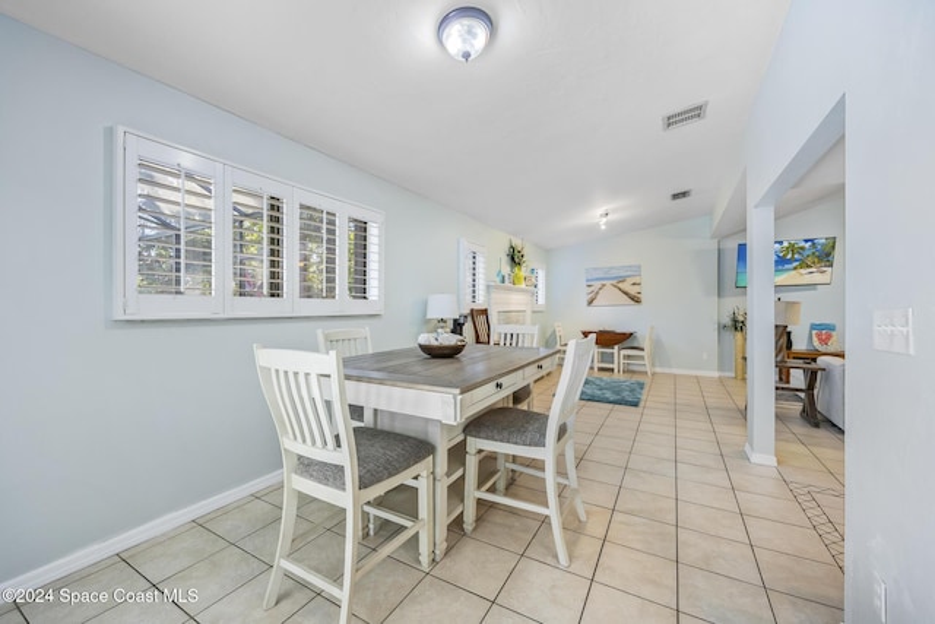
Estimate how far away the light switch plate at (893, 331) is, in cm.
95.6
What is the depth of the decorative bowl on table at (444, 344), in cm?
220.1
